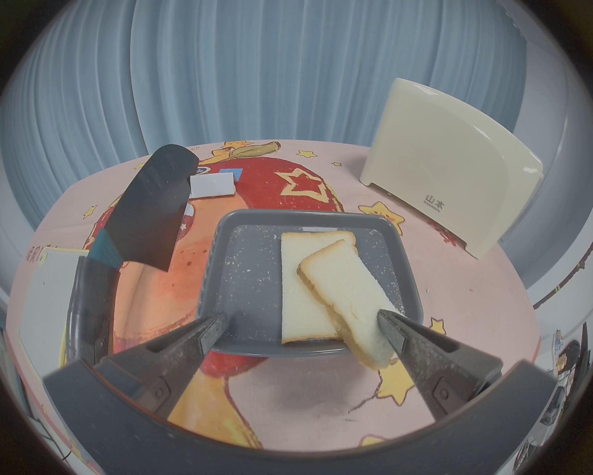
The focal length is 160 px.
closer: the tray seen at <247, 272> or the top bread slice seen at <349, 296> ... the top bread slice
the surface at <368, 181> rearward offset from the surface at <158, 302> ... 5.2 in
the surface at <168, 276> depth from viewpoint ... 4.4 in
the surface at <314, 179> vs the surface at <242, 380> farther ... the surface at <314, 179>
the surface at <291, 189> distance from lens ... 8.3 in
